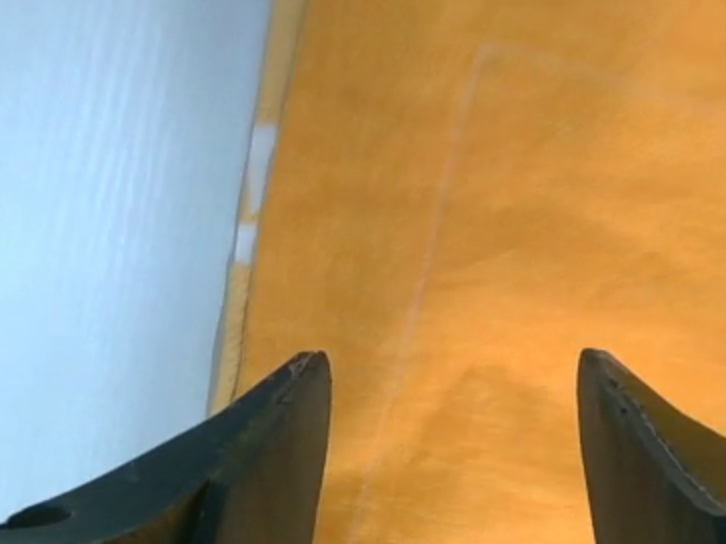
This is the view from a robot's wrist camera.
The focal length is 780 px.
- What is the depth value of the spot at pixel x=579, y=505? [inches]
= 10.3
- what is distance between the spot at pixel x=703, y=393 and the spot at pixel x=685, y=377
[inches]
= 0.4
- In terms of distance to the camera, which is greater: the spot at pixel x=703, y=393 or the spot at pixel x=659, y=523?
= spot at pixel x=703, y=393
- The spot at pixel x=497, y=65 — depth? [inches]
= 8.1
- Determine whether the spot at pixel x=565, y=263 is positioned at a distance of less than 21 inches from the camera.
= Yes.
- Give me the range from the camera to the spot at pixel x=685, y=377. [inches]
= 9.4
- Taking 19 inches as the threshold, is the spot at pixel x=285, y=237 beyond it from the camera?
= No.
